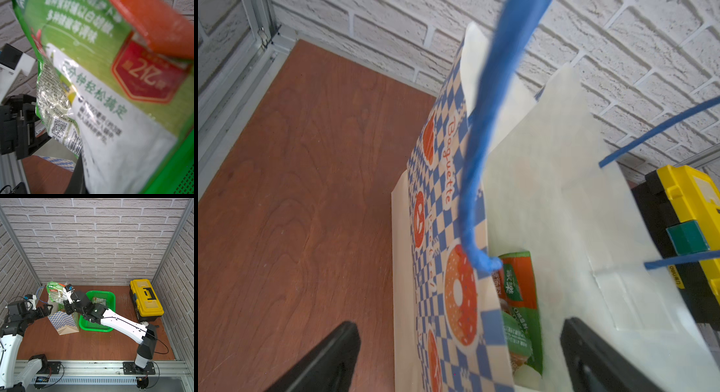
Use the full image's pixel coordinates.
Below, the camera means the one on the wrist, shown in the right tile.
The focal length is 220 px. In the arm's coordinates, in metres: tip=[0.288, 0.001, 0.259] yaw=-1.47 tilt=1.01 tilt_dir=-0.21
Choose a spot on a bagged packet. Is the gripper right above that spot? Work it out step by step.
Bagged packet: at (521, 305)
Spot straight below the gripper: (462, 326)
Error right in the picture ≈ 0.146 m
Error up in the picture ≈ 0.017 m
Picture right, in the arm's axes = (cos(yaw), sin(yaw)) = (cos(-1.47), sin(-1.47)) = (0.101, -0.995)
Picture up, in the arm's axes = (-sin(yaw), cos(yaw)) = (0.995, 0.101)
Move = error right · picture right + error up · picture up = 0.146 · (0.101, -0.995) + 0.017 · (0.995, 0.101) = (0.032, -0.144) m
Target = tip + move = (0.288, 0.001) + (0.032, -0.144) = (0.320, -0.143) m
Distance to move = √(0.032² + (-0.144)²) = 0.148 m
Lined up (within 0.02 m)? 0.148 ≥ 0.02, so no
